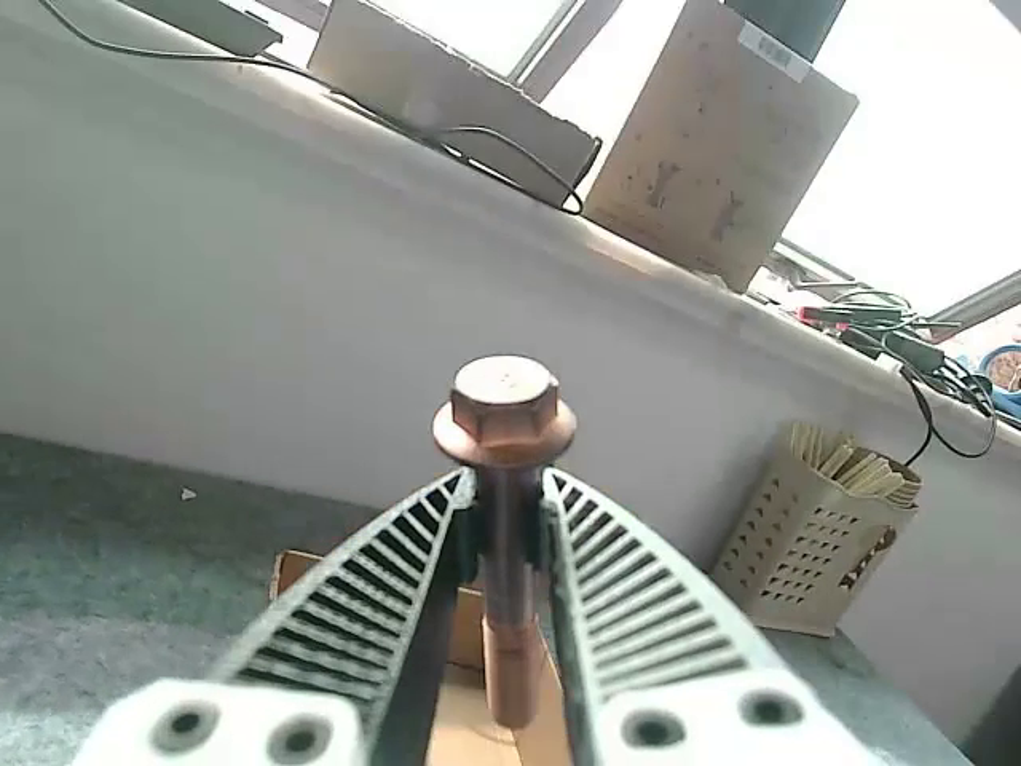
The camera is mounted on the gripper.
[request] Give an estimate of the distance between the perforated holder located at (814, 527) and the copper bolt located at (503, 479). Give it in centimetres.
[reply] ~61.8 centimetres
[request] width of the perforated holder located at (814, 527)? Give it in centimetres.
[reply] ~13.9 centimetres
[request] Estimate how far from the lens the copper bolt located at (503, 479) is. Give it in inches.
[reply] ~4.6 inches
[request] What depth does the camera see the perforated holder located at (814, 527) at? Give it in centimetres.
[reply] ~65.7 centimetres
